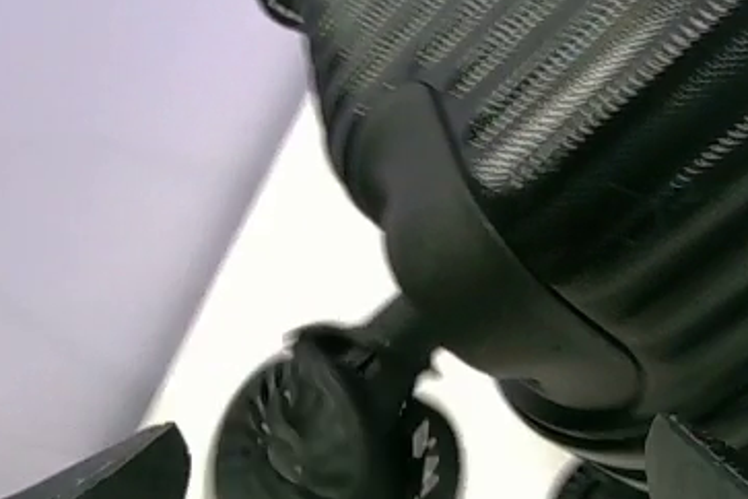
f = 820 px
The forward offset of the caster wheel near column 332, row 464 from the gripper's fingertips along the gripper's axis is three centimetres.
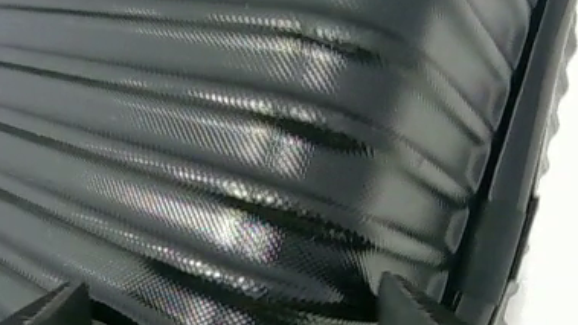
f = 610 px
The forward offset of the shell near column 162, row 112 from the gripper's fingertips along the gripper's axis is four centimetres.
